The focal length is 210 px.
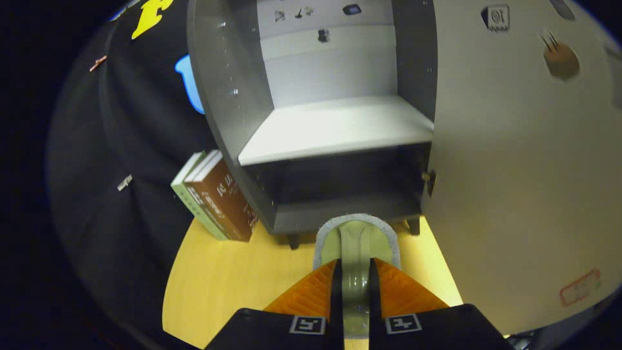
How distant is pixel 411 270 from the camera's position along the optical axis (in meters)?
0.397

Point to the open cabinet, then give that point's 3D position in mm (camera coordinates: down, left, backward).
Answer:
(333, 128), at (-100, -39, -388)

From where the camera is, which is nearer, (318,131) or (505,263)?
(505,263)

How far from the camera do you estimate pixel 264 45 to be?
0.446 meters

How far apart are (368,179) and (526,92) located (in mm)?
440

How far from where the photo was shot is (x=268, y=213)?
44.7 cm

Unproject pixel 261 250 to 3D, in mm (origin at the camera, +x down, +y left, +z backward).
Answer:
(237, 147, -547)

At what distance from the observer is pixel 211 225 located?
0.554 metres

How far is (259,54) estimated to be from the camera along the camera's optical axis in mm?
448

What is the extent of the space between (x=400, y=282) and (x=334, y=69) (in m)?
0.541

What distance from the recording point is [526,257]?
0.354 ft

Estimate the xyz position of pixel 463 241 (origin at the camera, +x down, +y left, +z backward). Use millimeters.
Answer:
(118, -221, -243)

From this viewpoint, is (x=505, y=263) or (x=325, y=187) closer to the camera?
(x=505, y=263)

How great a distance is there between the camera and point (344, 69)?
481 mm

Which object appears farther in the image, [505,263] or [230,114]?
[230,114]

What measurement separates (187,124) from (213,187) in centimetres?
35.5

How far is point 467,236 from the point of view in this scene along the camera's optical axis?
0.230m

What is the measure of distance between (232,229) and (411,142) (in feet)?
1.685
